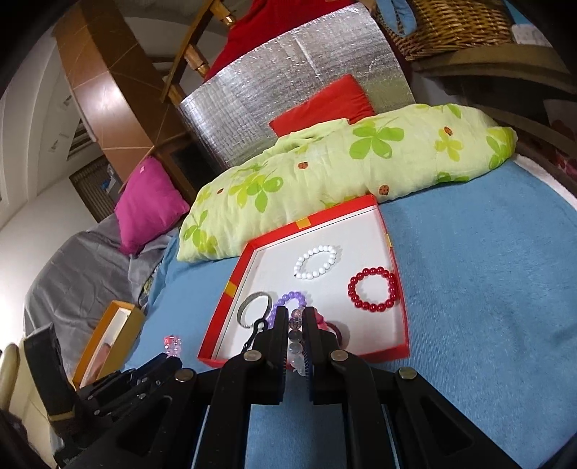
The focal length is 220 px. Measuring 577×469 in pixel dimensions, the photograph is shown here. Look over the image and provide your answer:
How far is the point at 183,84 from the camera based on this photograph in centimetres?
82.5

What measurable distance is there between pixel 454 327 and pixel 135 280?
87.9cm

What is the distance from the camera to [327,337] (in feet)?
0.311

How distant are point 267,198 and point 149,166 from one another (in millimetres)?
739

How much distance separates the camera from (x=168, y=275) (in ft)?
2.120

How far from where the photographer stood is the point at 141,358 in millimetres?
390

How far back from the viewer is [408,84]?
601mm

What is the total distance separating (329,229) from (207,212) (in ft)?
0.977

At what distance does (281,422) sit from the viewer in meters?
0.176

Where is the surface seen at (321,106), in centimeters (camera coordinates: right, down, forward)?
(11.5, -57.4, 72.0)

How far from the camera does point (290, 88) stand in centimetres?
73.0

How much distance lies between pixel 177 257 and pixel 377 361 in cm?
53.7

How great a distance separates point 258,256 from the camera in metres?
0.436

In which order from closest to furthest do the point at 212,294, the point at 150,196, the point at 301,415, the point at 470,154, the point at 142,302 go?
the point at 301,415 → the point at 470,154 → the point at 212,294 → the point at 142,302 → the point at 150,196

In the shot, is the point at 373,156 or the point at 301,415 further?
the point at 373,156

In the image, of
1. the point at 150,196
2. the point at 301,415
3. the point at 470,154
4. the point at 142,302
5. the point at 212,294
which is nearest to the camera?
the point at 301,415

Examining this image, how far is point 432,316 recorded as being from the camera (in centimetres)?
18.3

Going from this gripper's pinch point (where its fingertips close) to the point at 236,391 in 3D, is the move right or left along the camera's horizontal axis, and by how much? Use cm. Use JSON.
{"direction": "left", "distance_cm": 1.8}

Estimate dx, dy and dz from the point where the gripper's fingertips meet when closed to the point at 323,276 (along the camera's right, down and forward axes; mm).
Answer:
(42, -6, 172)

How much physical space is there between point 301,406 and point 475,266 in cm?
24.1

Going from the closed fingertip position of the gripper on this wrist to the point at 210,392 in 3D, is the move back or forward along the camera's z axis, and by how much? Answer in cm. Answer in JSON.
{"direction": "back", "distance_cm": 6.5}

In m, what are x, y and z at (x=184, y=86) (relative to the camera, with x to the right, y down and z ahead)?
(-0.580, -0.899, 0.831)

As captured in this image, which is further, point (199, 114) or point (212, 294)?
point (199, 114)

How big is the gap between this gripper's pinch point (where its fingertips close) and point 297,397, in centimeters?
12.6

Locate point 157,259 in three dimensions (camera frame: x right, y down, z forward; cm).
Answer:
(-50.2, 2.0, 72.1)

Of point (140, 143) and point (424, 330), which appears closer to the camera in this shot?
point (424, 330)

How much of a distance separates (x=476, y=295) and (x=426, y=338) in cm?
7.3
